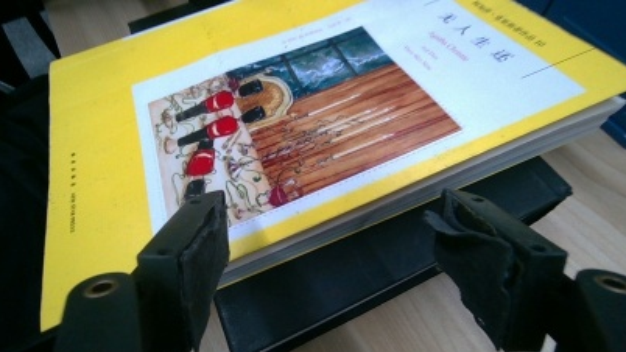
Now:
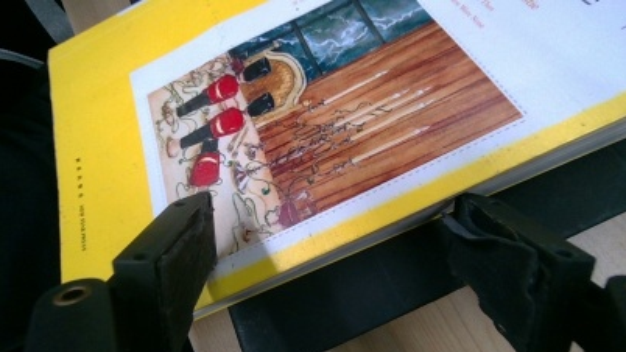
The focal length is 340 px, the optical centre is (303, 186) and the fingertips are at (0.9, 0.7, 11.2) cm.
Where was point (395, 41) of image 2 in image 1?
[365, 74]
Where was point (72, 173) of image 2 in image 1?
[65, 166]
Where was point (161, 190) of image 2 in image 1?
[157, 179]
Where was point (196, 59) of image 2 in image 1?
[196, 78]
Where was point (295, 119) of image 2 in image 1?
[283, 126]
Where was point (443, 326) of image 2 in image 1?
[405, 323]
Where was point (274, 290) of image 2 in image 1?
[258, 276]
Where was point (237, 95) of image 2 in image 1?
[232, 107]
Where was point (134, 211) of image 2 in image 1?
[129, 196]
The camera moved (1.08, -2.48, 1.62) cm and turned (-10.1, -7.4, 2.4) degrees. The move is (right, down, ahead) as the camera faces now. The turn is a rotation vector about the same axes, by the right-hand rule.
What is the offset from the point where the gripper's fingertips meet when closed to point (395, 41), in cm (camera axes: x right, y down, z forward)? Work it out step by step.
In image 1: (365, 74)
Lens distortion: small
With the camera's turn undone = (365, 74) rotated by (10.1, 7.4, -2.4) degrees = (412, -7)
Shift in y = -7 - 41 = -48 px
Pixels from centre = -7 - 186 = -193 px
Depth = (focal length * move down - pixels from centre * move ahead) / shift = (340 * (-2.48) - (-193) * 1.62) / (-48) = (-843.2 - (-312.66)) / (-48) = -530.54 / (-48) = 11.1 cm
Right of the camera = (x - centre x) * depth / focal length = (395 - 303) * 11.1 / 340 = 3.0 cm
Down from the camera = (y - centre y) * depth / focal length = (41 - 186) * 11.1 / 340 = -4.7 cm
Offset = (right, down, depth) - fingertips = (3.0, -4.7, 11.1) - (0.9, 0.7, 11.2) = (2.1, -5.4, -0.1) cm
If I closed now, would that point be between the fingertips? no
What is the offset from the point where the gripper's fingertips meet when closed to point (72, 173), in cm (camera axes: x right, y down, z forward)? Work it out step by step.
In image 1: (65, 166)
Lens distortion: small
With the camera's turn undone = (65, 166) rotated by (10.1, 7.4, -2.4) degrees = (119, 117)
Shift in y = 117 - 173 = -56 px
Pixels from centre = 117 - 186 = -69 px
Depth = (focal length * move down - pixels from centre * move ahead) / shift = (340 * (-2.48) - (-69) * 1.62) / (-56) = (-843.2 - (-111.78)) / (-56) = -731.42 / (-56) = 13.1 cm
Right of the camera = (x - centre x) * depth / focal length = (72 - 303) * 13.1 / 340 = -8.9 cm
Down from the camera = (y - centre y) * depth / focal length = (173 - 186) * 13.1 / 340 = -0.5 cm
Offset = (right, down, depth) - fingertips = (-8.9, -0.5, 13.1) - (0.9, 0.7, 11.2) = (-9.8, -1.2, 1.9) cm
If I closed now, would that point be between the fingertips? no
